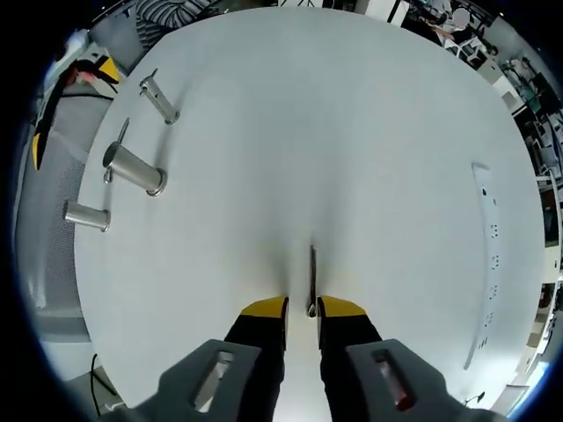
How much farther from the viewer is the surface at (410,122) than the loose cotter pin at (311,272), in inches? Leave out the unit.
1.1
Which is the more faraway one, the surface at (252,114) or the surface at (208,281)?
surface at (252,114)
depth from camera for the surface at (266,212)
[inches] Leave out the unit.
5.2
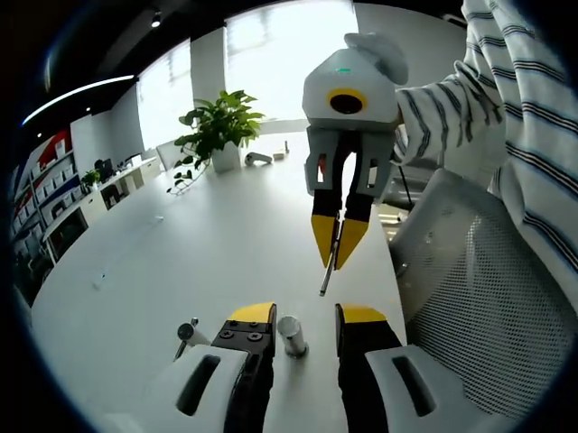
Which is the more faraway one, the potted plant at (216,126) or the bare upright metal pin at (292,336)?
potted plant
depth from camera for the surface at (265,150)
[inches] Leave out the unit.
41.6
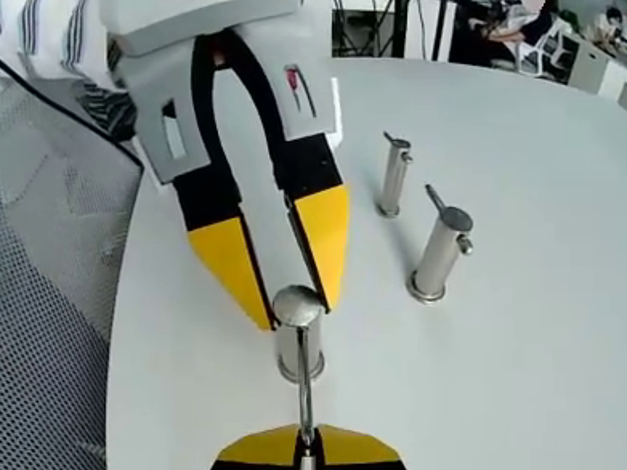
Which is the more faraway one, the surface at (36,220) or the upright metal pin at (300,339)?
surface at (36,220)
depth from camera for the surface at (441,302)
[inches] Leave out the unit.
8.3
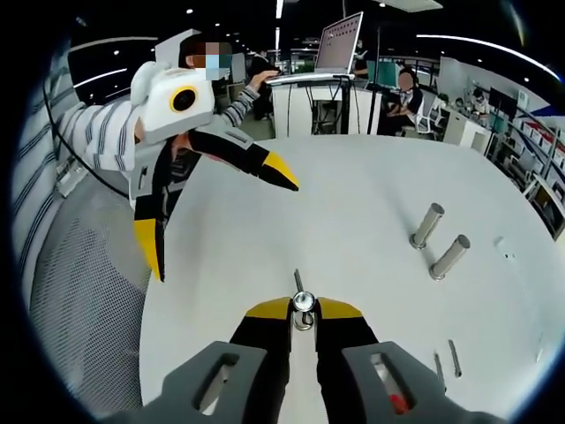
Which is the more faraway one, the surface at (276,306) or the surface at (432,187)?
surface at (432,187)
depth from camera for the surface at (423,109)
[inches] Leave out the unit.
65.2
